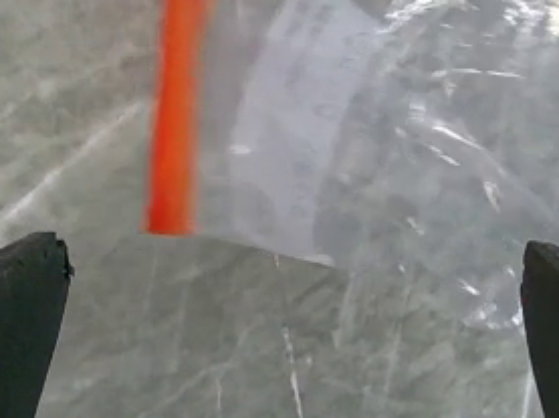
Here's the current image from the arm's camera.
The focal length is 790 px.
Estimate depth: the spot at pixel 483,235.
14.7 in
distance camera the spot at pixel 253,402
13.2 in
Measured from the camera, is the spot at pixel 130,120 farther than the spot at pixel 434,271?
nope
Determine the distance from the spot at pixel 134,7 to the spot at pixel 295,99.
3.0 in
